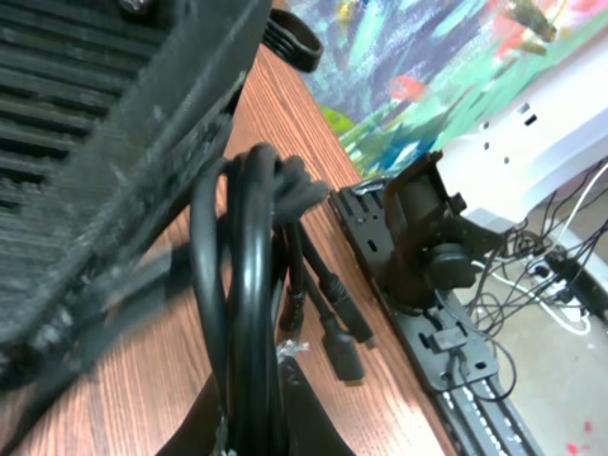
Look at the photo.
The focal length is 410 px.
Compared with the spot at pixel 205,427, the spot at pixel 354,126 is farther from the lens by 99 centimeters.
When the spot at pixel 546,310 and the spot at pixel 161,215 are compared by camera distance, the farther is the spot at pixel 546,310.
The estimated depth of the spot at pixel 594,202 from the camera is 143 centimeters.
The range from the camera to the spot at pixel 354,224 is 47 centimeters.
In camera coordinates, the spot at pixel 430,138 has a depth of 118 centimeters.
